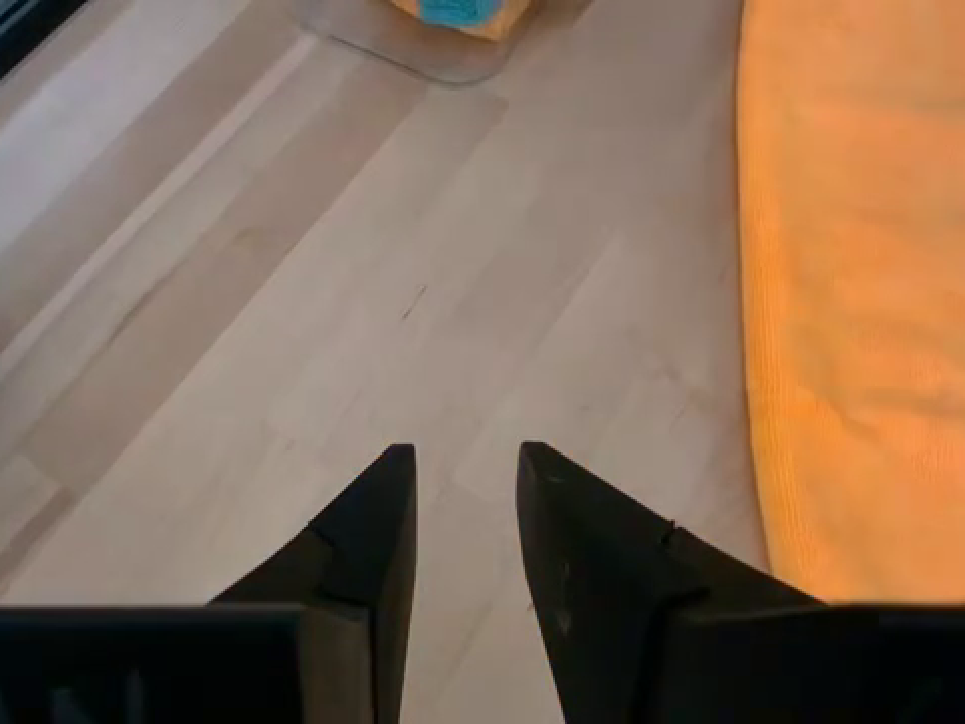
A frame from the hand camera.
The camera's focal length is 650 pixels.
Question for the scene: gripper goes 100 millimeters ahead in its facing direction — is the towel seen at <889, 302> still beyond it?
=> Yes
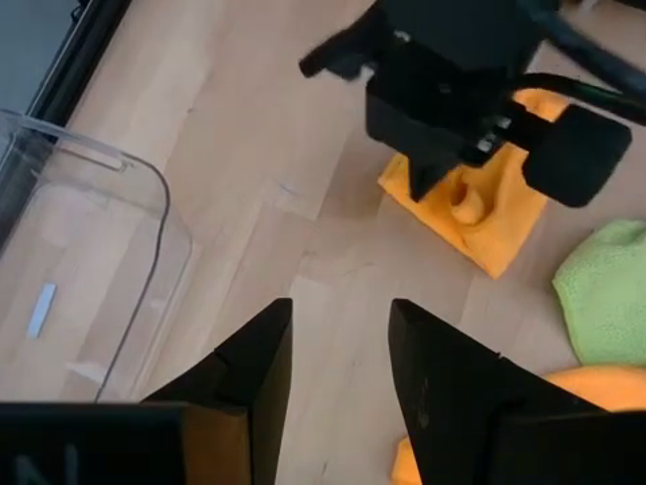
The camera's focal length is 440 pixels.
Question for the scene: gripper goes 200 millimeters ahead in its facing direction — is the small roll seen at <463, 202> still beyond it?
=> Yes
